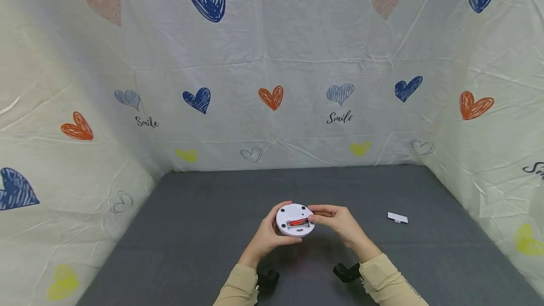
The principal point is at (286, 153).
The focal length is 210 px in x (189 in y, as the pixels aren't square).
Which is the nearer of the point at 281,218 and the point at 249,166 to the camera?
the point at 281,218

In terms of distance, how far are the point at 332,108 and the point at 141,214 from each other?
696 mm

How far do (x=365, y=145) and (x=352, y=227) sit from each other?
415mm

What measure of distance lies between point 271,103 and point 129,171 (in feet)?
1.683

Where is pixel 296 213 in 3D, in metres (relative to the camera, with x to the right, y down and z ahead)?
(0.024, 0.155, 0.487)

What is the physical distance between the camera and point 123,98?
0.609m

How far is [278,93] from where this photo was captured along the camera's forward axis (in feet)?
1.987

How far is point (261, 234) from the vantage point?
1.502 ft

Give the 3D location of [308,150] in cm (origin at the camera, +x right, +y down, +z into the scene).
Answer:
(8.0, -1.1, 74.9)

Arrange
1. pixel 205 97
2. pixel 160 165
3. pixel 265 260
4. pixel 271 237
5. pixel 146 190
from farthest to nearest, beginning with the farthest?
pixel 160 165, pixel 146 190, pixel 205 97, pixel 265 260, pixel 271 237

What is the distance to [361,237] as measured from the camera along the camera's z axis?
41.4 cm

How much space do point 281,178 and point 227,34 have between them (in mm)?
511

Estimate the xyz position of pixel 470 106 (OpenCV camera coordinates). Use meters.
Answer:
(0.468, -0.131, 0.533)

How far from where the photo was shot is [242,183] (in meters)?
0.757

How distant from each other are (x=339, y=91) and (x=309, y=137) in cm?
19.0

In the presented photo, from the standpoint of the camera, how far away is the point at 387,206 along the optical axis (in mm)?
641

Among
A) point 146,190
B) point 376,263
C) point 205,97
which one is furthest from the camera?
point 146,190

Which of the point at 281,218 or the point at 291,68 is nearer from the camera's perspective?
the point at 281,218

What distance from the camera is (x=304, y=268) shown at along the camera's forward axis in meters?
0.500

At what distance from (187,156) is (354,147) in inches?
23.93

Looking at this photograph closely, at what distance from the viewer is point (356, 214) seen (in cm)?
62.5

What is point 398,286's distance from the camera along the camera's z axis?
1.187ft

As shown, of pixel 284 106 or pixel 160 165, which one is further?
pixel 160 165
